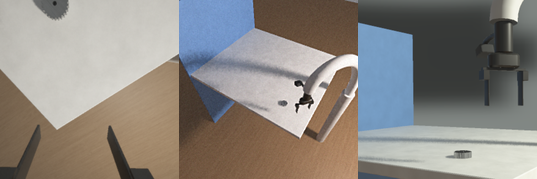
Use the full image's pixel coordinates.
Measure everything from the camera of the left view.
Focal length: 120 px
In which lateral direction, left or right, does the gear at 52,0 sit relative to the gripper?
Left
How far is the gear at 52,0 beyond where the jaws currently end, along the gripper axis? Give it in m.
0.122 m
